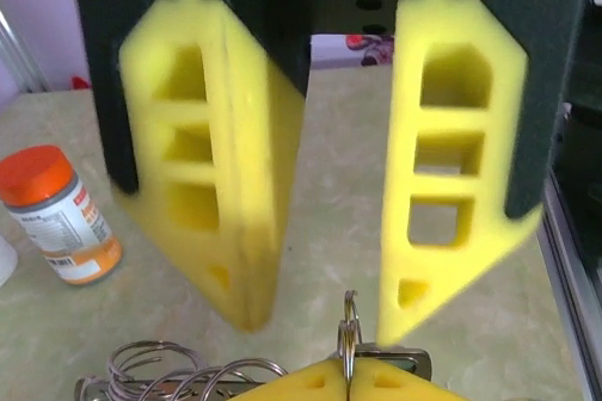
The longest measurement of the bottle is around 11.5 centimeters.
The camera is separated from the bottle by 34.3 centimeters.
